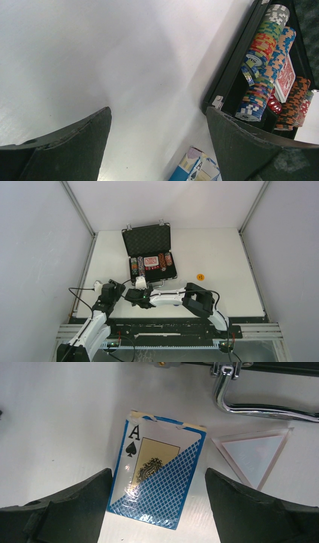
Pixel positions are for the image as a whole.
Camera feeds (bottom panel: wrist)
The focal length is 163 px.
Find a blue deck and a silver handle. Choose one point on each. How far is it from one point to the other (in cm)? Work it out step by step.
Blue deck: pixel (161, 494), depth ~ 15.2 cm
Silver handle: pixel (259, 409), depth ~ 13.9 cm
Difference in the image plane ~ 11.4 cm
Depth difference = 15.2 - 13.9 = 1.3 cm
Straight-line distance = sqrt(difference in the image plane**2 + depth difference**2) = sqrt(11.4**2 + 1.3**2) = 11.5 cm
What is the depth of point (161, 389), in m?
0.146
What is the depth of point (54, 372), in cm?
14.7
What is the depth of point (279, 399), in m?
0.142
